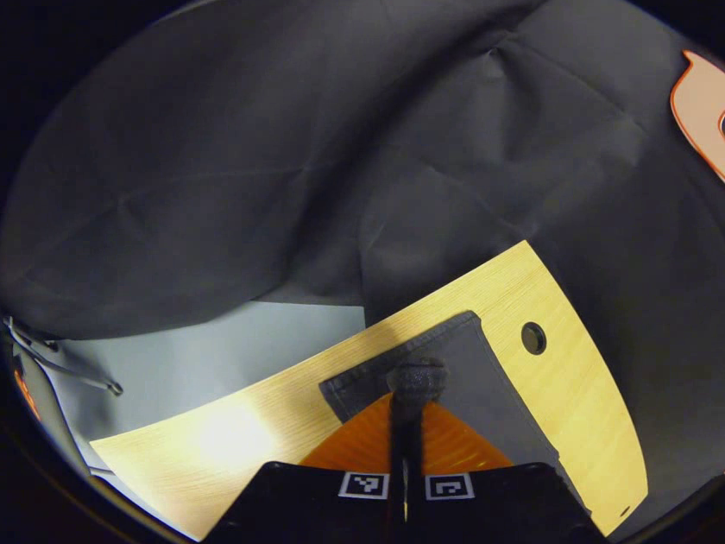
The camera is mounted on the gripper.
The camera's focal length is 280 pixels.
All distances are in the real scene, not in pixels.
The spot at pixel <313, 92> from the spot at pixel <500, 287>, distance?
0.437 m
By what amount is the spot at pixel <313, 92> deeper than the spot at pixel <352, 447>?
0.228 m
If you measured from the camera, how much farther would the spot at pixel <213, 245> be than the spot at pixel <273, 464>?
0.513 m
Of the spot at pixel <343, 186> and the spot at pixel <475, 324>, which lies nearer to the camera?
the spot at pixel <475, 324>
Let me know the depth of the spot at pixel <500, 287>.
0.388 m
